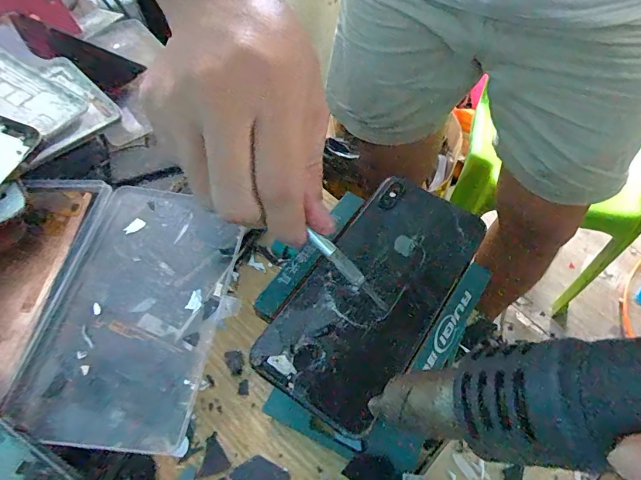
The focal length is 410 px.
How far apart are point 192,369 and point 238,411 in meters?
0.045

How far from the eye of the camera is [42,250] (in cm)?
30.2

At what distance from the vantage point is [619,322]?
1000 millimetres

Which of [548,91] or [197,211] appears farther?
[548,91]

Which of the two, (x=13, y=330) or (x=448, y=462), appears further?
(x=13, y=330)

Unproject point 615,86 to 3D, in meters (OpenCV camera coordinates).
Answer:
(0.311, -0.162, 0.408)

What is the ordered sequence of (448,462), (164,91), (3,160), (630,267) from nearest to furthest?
(164,91) → (448,462) → (3,160) → (630,267)

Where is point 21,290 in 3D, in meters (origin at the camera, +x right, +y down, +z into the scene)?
(-0.195, 0.033, 0.288)

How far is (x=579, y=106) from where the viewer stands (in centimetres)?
42.6

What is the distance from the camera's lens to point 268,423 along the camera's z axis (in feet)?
0.878

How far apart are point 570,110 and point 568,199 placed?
13.5 centimetres

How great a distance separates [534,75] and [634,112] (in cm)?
12.2

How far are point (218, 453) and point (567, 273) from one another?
0.998 metres

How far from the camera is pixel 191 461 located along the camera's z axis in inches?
10.25

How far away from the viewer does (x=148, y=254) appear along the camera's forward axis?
1.056 ft

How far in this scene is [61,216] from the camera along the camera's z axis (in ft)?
1.028

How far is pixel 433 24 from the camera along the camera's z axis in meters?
0.458

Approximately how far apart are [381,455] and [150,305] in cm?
18.9

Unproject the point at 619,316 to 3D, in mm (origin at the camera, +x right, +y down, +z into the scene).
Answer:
(777, 200, 1004)

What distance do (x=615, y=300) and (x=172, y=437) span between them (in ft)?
3.803

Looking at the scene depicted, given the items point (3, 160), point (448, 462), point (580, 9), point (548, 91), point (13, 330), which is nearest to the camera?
point (448, 462)

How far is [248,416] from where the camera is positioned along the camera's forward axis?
271 mm
